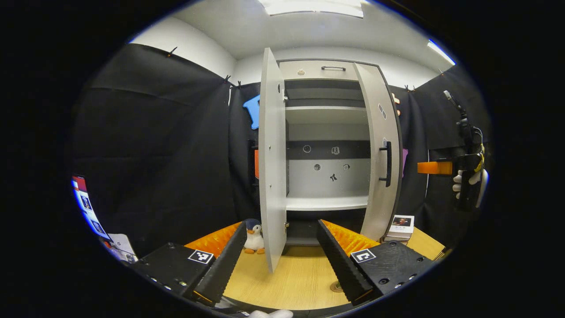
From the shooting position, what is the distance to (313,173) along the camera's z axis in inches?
28.66

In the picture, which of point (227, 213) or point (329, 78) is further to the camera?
point (227, 213)

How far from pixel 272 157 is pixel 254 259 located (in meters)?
0.638

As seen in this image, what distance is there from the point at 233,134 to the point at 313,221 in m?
0.930

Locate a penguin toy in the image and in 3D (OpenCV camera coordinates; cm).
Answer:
(254, 236), at (-14.0, 44.3, 61.6)

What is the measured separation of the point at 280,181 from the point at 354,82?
1.828 ft

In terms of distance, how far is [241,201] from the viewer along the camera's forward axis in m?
1.099

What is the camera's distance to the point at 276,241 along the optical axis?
13.45 inches

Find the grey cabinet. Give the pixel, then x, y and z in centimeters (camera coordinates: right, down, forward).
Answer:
[327,70], at (19.5, -43.6, 46.6)

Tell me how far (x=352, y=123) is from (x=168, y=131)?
1045 mm

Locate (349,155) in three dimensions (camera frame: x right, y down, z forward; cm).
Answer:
(36.5, -3.0, 69.6)

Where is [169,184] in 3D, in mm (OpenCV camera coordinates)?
(-644, 161, 612)

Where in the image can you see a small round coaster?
(336,287)

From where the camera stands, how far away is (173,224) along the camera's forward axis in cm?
58.0

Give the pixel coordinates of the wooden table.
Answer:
(291, 278)

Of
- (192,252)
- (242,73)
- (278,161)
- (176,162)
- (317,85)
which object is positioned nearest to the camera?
(192,252)

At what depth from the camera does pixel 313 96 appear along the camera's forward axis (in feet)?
2.206

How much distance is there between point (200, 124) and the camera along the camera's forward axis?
0.816 meters

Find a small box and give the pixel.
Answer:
(401,225)

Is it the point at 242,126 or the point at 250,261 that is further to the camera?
the point at 242,126

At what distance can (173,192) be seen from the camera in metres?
0.630

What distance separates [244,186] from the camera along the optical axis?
3.583 feet
